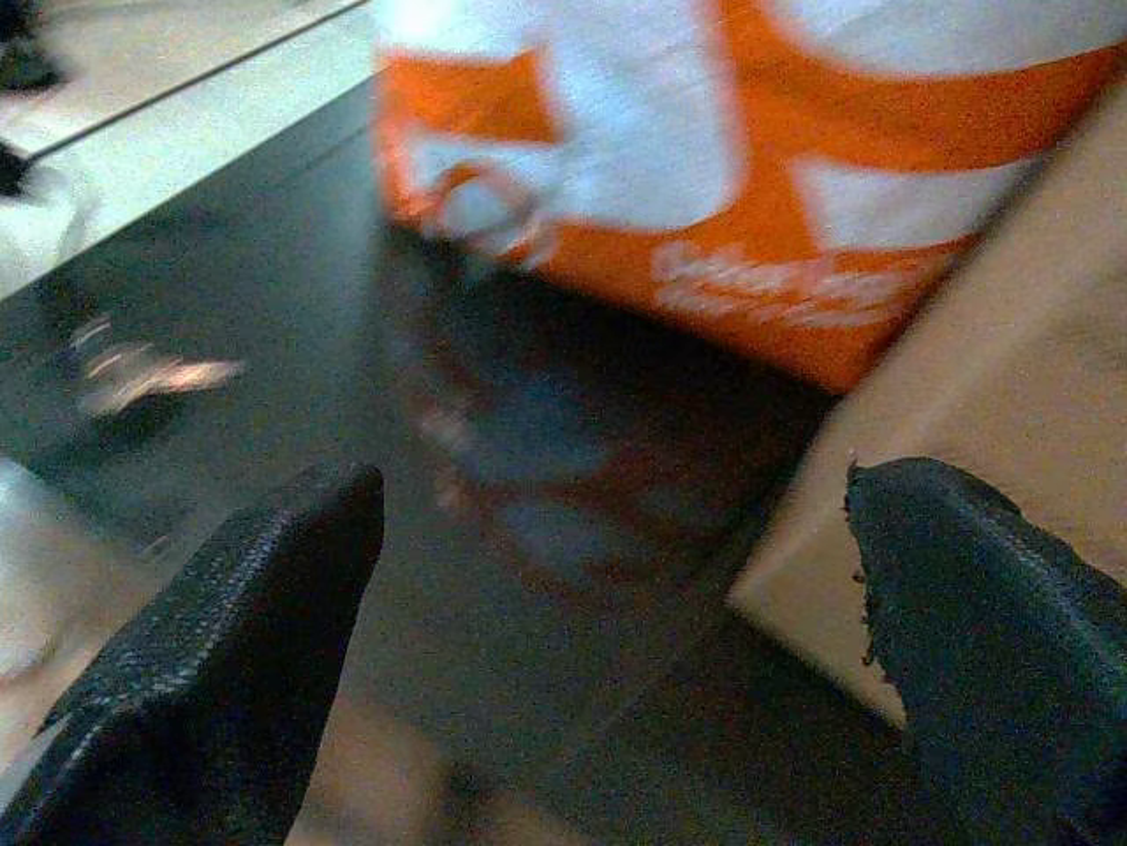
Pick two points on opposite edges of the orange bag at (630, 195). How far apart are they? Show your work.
Real size ≈ 26.4 cm
Endpoints: (386, 195), (1006, 195)
Size in the image = 1006 − 386 = 620 px
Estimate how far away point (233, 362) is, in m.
0.299
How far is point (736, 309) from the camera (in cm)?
30.6
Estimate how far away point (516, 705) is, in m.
0.234
